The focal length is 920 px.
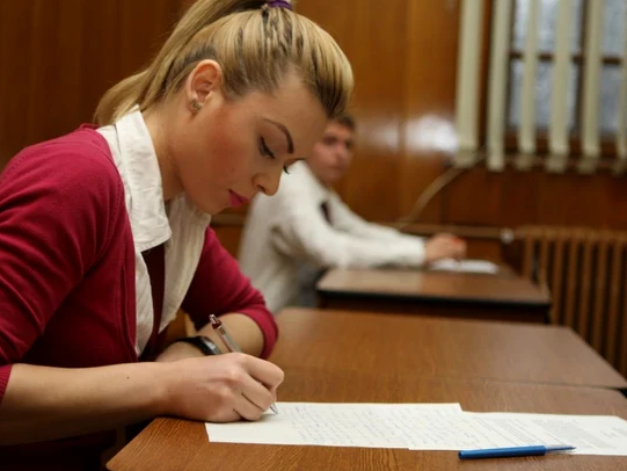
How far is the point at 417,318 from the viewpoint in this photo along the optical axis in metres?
2.12

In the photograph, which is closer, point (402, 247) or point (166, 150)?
point (166, 150)

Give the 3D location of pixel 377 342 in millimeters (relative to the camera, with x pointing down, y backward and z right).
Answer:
(207, -1775, 123)

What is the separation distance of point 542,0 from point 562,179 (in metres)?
0.88

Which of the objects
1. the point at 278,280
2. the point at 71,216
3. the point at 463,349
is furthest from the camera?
the point at 278,280

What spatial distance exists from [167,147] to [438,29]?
3.47m

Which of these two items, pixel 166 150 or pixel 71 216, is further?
pixel 166 150

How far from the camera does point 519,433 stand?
1.11 meters

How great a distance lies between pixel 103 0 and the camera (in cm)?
208

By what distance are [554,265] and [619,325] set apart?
18.0 inches

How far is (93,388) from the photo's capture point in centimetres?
101

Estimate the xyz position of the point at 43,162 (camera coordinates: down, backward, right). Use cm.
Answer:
(-8, -105, -31)

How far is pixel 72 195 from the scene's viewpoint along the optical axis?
1026 millimetres

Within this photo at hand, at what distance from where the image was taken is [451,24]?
4.50m

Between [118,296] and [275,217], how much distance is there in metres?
2.16

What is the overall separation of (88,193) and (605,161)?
151 inches

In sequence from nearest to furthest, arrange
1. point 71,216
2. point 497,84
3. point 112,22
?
point 71,216
point 112,22
point 497,84

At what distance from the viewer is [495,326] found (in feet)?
6.76

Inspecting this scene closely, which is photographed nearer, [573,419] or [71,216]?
[71,216]

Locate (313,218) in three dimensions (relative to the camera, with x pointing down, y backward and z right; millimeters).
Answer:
(-60, -3242, 0)

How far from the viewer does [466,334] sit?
6.33 feet

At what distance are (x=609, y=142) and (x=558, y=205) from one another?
39 centimetres

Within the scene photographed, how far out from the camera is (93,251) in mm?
1066
